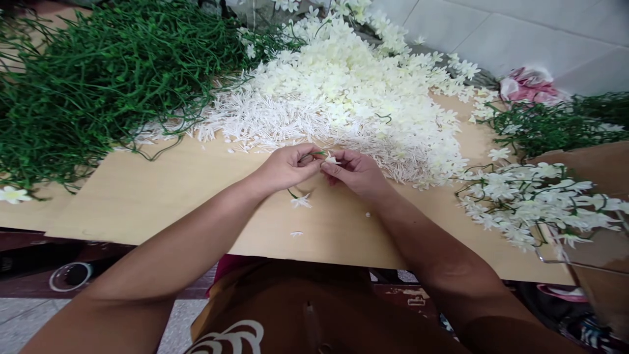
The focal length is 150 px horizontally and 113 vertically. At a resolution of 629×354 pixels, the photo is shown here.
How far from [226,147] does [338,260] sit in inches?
11.30

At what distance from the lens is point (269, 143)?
0.266 m

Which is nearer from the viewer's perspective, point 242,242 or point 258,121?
point 242,242

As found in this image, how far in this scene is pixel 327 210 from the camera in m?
0.245

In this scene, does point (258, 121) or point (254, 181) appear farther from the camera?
point (258, 121)

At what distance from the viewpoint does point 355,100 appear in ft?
1.003

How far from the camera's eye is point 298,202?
0.211 m

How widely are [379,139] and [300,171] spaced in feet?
0.637

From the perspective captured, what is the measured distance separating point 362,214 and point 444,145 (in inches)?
9.84

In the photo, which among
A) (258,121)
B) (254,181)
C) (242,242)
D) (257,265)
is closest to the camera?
(254,181)

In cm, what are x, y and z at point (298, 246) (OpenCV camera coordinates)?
(-1.6, 13.0, 22.1)

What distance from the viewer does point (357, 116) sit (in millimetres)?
279

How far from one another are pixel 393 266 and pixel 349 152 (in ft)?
0.730

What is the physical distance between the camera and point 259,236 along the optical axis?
0.724ft

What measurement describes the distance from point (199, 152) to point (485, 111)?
25.34 inches

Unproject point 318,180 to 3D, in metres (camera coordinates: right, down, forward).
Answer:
(0.015, 0.007, 0.258)

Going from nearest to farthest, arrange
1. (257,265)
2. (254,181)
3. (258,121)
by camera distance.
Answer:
(254,181) → (258,121) → (257,265)

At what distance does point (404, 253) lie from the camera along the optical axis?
0.708ft

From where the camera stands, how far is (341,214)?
24.5 centimetres

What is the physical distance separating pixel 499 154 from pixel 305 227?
44.8cm

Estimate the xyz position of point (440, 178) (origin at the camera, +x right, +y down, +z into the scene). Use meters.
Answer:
(0.240, 0.003, 0.285)

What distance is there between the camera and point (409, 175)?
0.930ft
